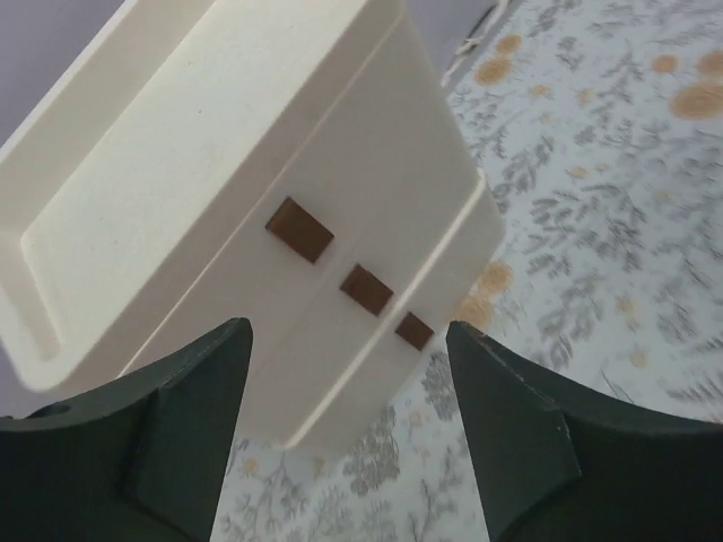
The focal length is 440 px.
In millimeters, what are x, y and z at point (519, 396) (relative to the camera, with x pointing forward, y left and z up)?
(88, -33, -24)

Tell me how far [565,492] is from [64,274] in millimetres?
280

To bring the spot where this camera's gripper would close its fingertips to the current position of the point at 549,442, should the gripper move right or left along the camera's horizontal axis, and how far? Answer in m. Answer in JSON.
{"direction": "right", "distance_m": 0.035}

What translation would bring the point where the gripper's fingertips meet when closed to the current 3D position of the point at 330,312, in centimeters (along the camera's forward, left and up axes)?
(13.9, 1.3, -0.6)

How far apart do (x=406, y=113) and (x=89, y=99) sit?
0.222 meters

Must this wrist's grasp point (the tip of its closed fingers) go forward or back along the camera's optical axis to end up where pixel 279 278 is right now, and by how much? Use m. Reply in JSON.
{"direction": "forward", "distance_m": 0.101}

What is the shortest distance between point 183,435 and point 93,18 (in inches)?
13.71

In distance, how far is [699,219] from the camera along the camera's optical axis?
1.074 feet

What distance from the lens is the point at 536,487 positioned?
8.1 cm

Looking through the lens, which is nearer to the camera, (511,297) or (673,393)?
(673,393)

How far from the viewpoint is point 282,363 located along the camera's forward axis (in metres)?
0.282

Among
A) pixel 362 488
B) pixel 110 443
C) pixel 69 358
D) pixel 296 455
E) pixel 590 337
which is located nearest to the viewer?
pixel 110 443

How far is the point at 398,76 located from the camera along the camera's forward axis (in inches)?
9.61

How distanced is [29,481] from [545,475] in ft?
0.254

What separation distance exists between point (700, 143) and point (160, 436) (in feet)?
1.428

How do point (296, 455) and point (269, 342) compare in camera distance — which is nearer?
point (269, 342)

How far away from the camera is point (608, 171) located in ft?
1.242

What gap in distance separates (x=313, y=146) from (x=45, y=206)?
219 mm

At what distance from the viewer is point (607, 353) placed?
319mm

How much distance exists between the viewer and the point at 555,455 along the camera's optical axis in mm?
73

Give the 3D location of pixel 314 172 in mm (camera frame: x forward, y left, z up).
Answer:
(236, 20, 55)

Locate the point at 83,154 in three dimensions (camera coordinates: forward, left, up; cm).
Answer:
(31.7, 19.5, 8.7)

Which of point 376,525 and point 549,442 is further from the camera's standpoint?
point 376,525

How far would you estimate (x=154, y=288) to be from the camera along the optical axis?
0.205m

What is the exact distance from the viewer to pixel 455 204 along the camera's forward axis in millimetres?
329

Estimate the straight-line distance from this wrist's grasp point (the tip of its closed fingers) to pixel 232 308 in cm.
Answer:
11.0

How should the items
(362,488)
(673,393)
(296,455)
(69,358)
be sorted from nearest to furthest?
1. (69,358)
2. (673,393)
3. (362,488)
4. (296,455)
